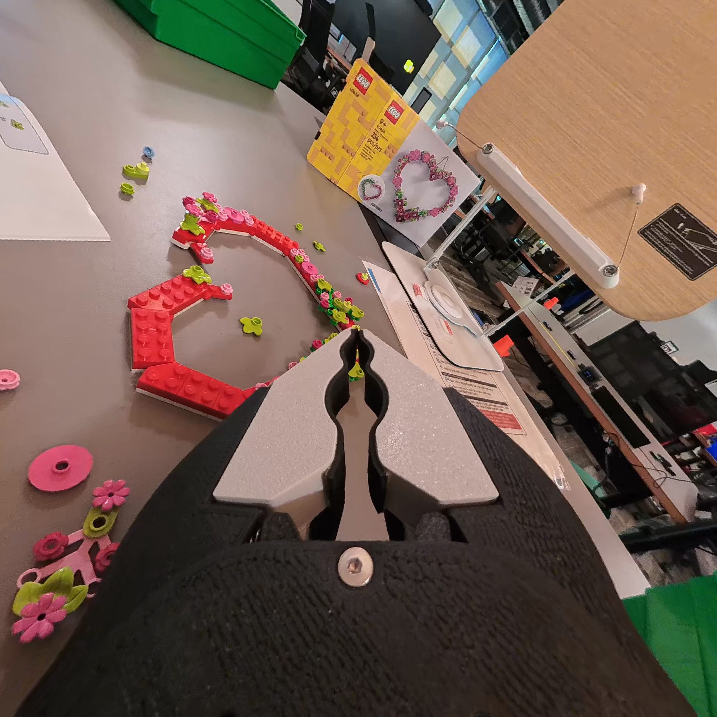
Prompt: Depth of pixel column 700, row 631 from the viewer in centimeters?
Response: 15.6

Prompt: What's the range from the camera to pixel column 215, row 301 in centimeters?
Response: 19.5

Prompt: Tell me how far into the scene pixel column 630, row 361 sits, measured from the camera. Measure in centimeters.
Response: 211.4

